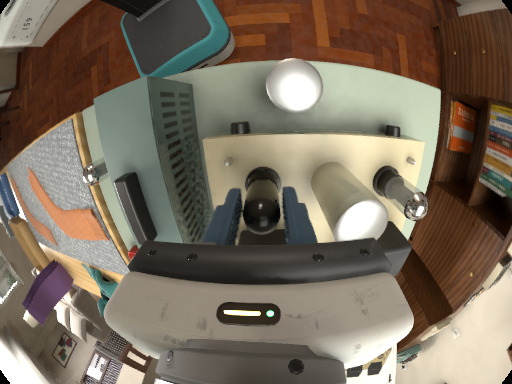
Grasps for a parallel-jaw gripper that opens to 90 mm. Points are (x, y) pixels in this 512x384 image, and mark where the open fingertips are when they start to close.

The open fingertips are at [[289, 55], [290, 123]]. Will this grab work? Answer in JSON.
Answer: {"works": true}

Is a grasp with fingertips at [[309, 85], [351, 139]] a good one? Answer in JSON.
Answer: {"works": false, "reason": "finger_hits_object"}

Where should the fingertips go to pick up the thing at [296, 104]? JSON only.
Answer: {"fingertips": [[268, 60], [311, 117]]}

